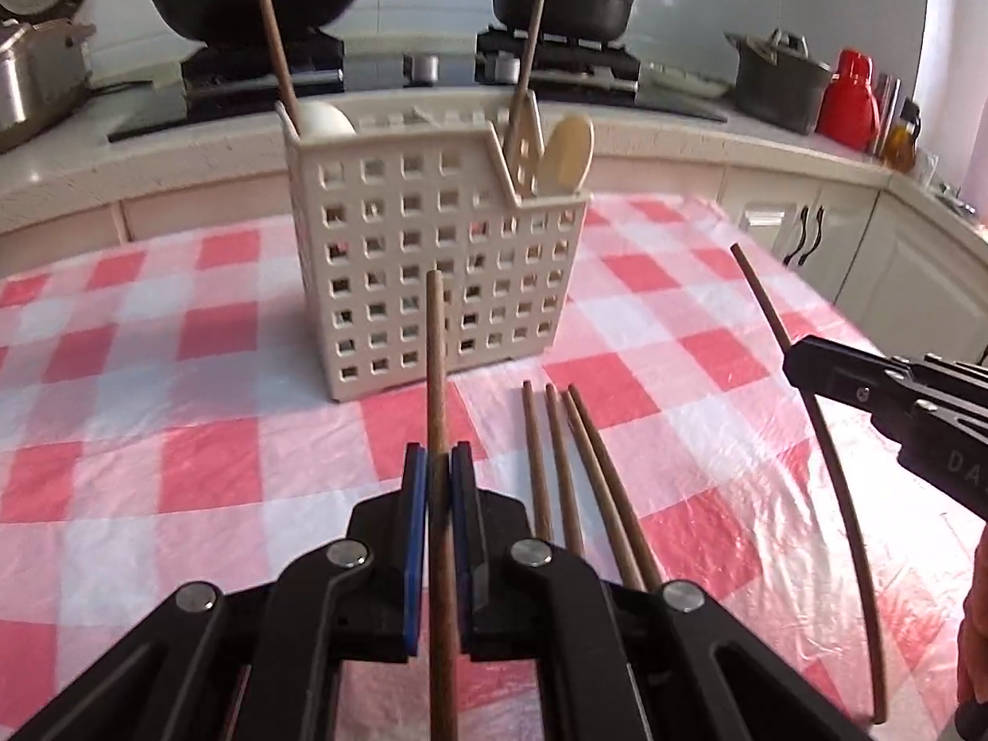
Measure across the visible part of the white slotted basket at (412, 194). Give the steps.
Real size ≈ 16.1 cm
Opposite edges: (423, 94), (466, 367)
Size in the image = sqrt((466 - 423)^2 + (367 - 94)^2) = 276 px
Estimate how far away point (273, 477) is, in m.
0.23
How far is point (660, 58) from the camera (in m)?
1.04
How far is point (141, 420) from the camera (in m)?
0.25
